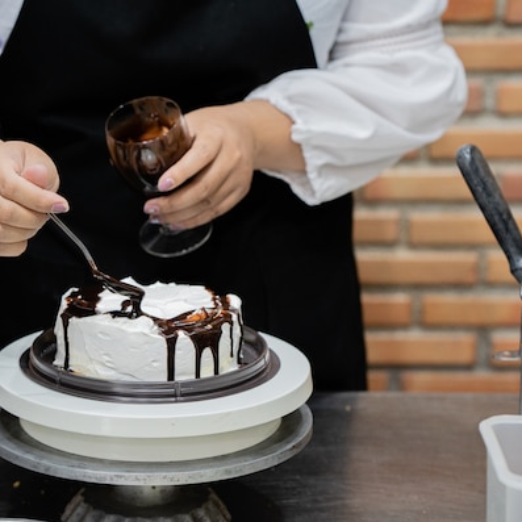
Of the two, the white frosted cake at (149, 333) and the point at (293, 205), which is closest to the camera? The white frosted cake at (149, 333)
How far away does the point at (136, 166) sit from the point where this was shot? 5.2 feet
What is the depth value of the glass cup at (150, 159)? 5.2 feet
